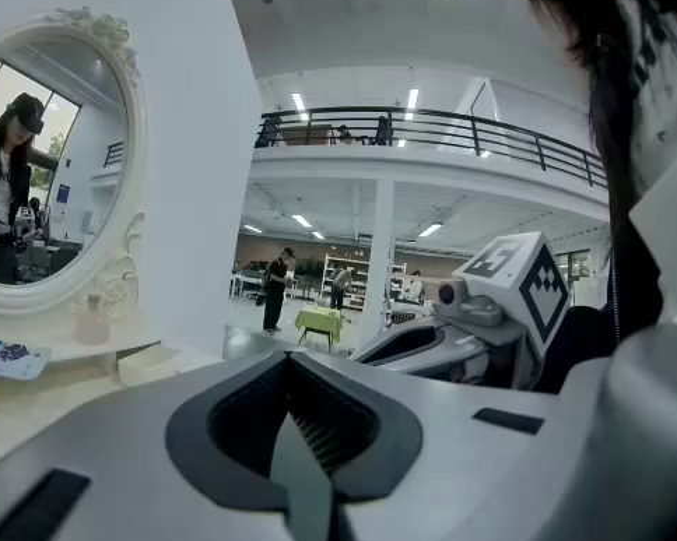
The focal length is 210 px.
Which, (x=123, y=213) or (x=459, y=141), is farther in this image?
(x=459, y=141)

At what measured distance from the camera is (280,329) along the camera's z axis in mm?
3771

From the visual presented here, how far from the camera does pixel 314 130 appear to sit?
9.803ft

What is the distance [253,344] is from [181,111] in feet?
9.925

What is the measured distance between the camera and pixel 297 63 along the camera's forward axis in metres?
2.970

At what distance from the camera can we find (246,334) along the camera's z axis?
314.0 cm

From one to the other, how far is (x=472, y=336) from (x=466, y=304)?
0.029 meters

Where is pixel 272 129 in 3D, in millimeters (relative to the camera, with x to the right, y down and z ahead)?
(-1067, -2454, 3042)

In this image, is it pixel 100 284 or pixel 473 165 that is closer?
pixel 100 284

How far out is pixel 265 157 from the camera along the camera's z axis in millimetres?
2766

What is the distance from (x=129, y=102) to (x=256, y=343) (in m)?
3.180

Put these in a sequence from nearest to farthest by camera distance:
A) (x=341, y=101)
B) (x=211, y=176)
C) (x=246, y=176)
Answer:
(x=211, y=176), (x=246, y=176), (x=341, y=101)

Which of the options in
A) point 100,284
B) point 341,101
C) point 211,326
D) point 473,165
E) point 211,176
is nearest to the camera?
point 100,284

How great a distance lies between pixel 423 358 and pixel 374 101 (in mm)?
5958

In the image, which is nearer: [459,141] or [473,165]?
[473,165]

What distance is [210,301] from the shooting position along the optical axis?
84.7 centimetres

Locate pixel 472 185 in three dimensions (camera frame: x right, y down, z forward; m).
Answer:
(1.951, -1.152, 2.740)

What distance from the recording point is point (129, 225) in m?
0.372

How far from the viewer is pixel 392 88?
398.3 cm

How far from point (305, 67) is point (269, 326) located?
5.121 meters

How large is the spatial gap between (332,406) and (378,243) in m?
2.722

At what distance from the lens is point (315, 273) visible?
560.6 centimetres

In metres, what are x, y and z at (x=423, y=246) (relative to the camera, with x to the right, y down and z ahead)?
(2.253, -0.598, 5.575)
